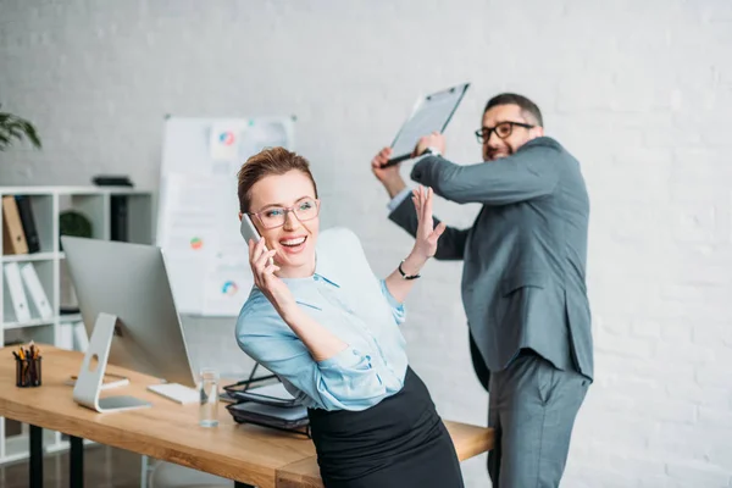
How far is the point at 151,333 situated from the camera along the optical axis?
8.25ft

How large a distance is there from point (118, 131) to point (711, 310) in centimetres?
329

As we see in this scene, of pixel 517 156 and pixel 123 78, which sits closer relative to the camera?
pixel 517 156

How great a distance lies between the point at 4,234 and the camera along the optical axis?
14.6 feet

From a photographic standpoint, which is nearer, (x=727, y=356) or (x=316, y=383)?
(x=316, y=383)

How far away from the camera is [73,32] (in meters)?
5.25

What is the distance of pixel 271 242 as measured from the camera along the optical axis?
186cm

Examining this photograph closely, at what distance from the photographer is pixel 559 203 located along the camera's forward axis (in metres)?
2.71

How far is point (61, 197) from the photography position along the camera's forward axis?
5352mm

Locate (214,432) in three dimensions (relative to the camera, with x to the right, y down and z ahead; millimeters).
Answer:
(-378, 469, 2303)

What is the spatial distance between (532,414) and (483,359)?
0.28 m

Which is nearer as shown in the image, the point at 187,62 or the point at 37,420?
the point at 37,420

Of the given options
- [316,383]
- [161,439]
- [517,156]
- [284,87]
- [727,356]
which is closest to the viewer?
[316,383]

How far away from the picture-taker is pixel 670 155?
327cm

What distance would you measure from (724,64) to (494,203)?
107cm

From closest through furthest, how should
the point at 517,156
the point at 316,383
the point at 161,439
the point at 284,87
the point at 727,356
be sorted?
the point at 316,383 → the point at 161,439 → the point at 517,156 → the point at 727,356 → the point at 284,87

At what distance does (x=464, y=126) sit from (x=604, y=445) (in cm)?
138

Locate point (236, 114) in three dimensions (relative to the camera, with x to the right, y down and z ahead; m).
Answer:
(-0.64, -0.64, 4.55)

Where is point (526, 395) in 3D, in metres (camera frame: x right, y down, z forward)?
(0.44, 0.42, 2.56)

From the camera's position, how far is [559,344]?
2.59m

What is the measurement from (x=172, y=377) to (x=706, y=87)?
79.7 inches

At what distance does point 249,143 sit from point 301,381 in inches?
101

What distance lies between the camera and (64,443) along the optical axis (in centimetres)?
470
